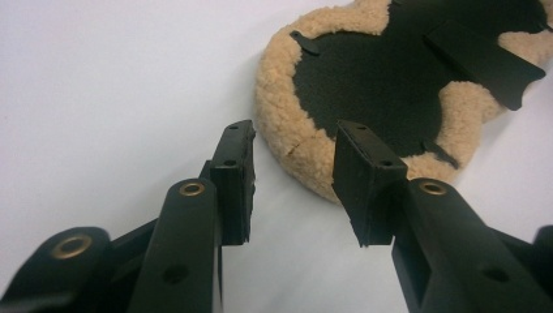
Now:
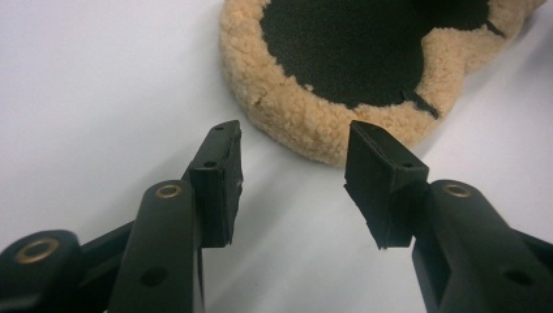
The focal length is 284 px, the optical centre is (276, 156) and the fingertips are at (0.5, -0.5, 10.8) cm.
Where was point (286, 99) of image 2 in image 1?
[317, 151]
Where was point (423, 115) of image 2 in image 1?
[444, 166]
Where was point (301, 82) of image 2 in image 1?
[331, 135]
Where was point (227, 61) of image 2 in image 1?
[262, 114]
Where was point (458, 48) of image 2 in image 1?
[475, 101]
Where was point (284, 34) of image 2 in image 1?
[315, 90]
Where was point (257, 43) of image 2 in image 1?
[290, 98]
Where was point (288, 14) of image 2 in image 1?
[317, 71]
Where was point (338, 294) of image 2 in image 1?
out of view
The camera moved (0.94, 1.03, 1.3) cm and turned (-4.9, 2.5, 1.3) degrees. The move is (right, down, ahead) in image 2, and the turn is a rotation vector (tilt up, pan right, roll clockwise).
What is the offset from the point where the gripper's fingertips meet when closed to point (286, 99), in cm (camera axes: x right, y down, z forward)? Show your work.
In image 1: (317, 151)
Lens distortion: small
Corrected for the turn = (317, 151) rotated by (4.9, -2.5, -1.3) degrees = (304, 126)
Parallax in y = 126 - 99 = 27 px
Pixels from centre = 126 - 156 = -30 px
Depth = (focal length * move down - pixels from centre * move ahead) / parallax = (284 * 1.03 - (-30) * 1.3) / 27 = (292.52 - (-39)) / 27 = 331.52 / 27 = 12.3 cm
Right of the camera = (x - centre x) * depth / focal length = (286 - 276) * 12.3 / 284 = 0.4 cm
Down from the camera = (y - centre y) * depth / focal length = (99 - 156) * 12.3 / 284 = -2.5 cm
Offset = (right, down, depth) - fingertips = (0.4, -2.5, 12.3) - (0.5, -0.5, 10.8) = (-0.1, -2.0, 1.5) cm
Would closing now pinch that exact spot? no
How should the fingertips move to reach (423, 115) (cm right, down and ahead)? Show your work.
In image 1: (444, 166)
Lens distortion: small
Corrected for the turn = (444, 166) rotated by (4.9, -2.5, -1.3) degrees = (428, 138)
Parallax in y = 138 - 115 = 23 px
Pixels from centre = 138 - 156 = -18 px
Depth = (focal length * move down - pixels from centre * move ahead) / parallax = (284 * 1.03 - (-18) * 1.3) / 23 = (292.52 - (-23.4)) / 23 = 315.92 / 23 = 13.7 cm
Right of the camera = (x - centre x) * depth / focal length = (423 - 276) * 13.7 / 284 = 7.1 cm
Down from the camera = (y - centre y) * depth / focal length = (115 - 156) * 13.7 / 284 = -2.0 cm
Offset = (right, down, depth) - fingertips = (7.1, -2.0, 13.7) - (0.5, -0.5, 10.8) = (6.6, -1.5, 2.9) cm
Would closing now pinch that exact spot? no
